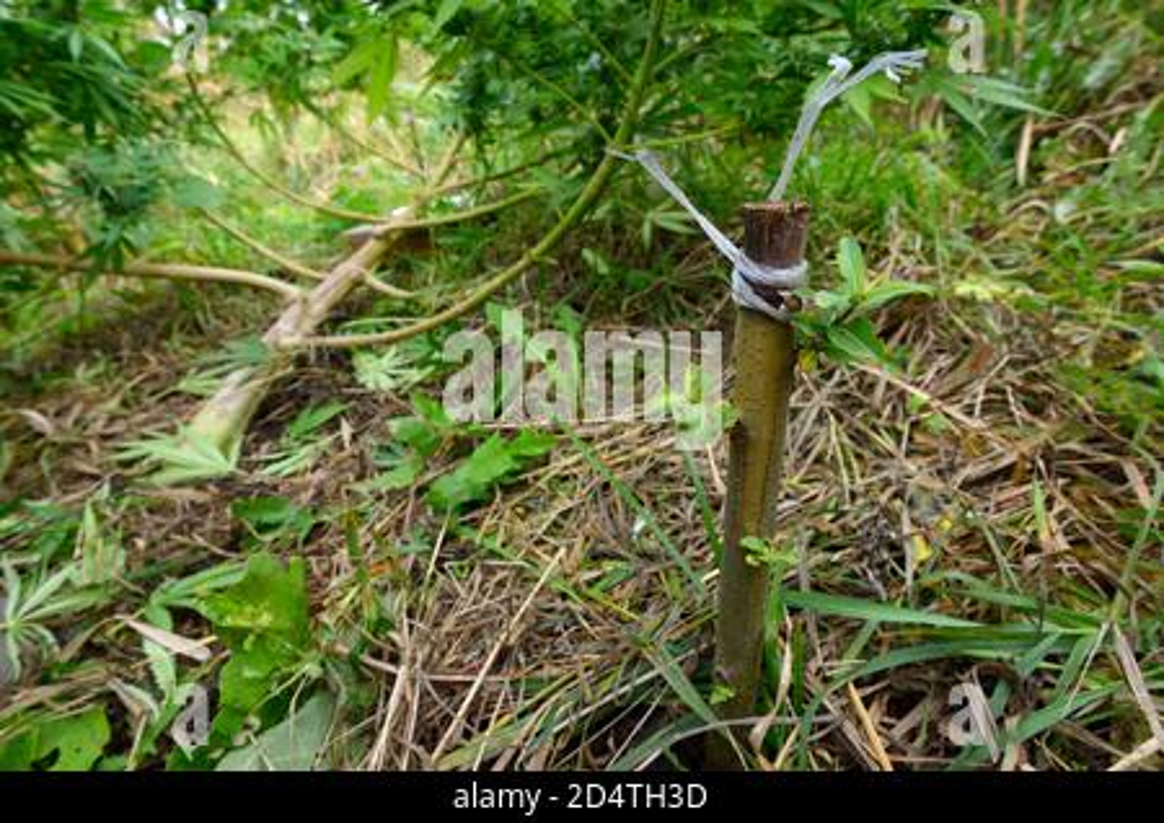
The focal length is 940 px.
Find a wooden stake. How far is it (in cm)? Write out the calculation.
Location: (756, 467)
Edges: (725, 767), (777, 203)
Span in pixels = √((777 − 725)² + (767 − 203)²) = 566 px
Actual span ≈ 31.0 cm
Depth = focal length × actual span / span in pixels = 940 × 31.0 / 566 = 51.5 cm
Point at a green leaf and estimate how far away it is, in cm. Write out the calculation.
Location: (870, 609)
Edges: (782, 596), (979, 625)
Span in pixels = √((979 − 782)² + (625 − 596)²) = 199 px
Actual span ≈ 13.0 cm
Depth = focal length × actual span / span in pixels = 940 × 13.0 / 199 = 61.4 cm
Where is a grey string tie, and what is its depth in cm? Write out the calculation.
Location: (800, 138)
Edges: (733, 298), (888, 53)
Span in pixels = √((888 − 733)² + (298 − 53)²) = 290 px
Actual span ≈ 14.8 cm
Depth = focal length × actual span / span in pixels = 940 × 14.8 / 290 = 48.0 cm
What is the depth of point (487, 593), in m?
0.726
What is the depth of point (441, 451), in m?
0.864
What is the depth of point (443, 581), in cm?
74.3
